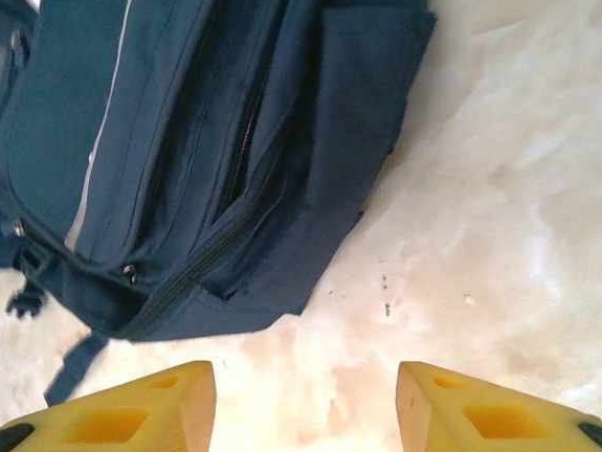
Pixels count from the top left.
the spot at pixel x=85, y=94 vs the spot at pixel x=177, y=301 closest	spot at pixel x=177, y=301
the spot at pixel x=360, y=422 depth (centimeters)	21.4
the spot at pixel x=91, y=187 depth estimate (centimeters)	22.6
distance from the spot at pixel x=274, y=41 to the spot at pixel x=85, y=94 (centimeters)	12.9
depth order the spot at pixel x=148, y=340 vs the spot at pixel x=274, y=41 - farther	spot at pixel x=148, y=340
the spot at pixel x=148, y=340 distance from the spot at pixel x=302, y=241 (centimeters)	10.5
